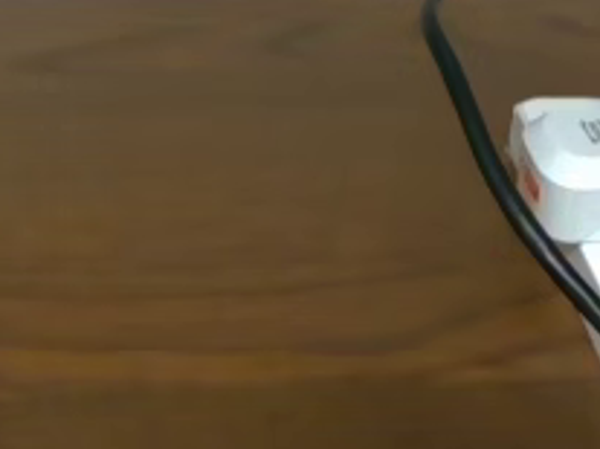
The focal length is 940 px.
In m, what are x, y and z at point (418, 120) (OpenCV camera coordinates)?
(0.059, -0.053, 0.468)

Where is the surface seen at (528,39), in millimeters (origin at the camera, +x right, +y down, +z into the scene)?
(132, -108, 536)

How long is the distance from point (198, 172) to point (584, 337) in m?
0.19

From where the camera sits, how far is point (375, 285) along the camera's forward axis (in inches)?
14.63

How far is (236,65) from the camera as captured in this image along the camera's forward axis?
52.1cm

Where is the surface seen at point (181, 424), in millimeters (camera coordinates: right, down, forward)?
(-39, 65, 319)

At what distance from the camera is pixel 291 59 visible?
1.716ft

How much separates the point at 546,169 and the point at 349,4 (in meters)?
0.28

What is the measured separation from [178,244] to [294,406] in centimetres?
10.0

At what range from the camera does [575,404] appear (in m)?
0.32

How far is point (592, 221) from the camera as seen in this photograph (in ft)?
1.12

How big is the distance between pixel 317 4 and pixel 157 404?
0.33 metres

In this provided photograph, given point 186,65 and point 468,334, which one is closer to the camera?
point 468,334

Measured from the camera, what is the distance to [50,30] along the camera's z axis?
0.56m

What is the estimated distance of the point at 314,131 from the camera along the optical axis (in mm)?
463

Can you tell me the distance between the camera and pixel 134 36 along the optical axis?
21.64 inches

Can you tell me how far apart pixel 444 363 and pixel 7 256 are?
0.18 meters

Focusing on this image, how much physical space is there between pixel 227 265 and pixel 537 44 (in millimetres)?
253

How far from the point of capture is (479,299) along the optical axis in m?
0.36
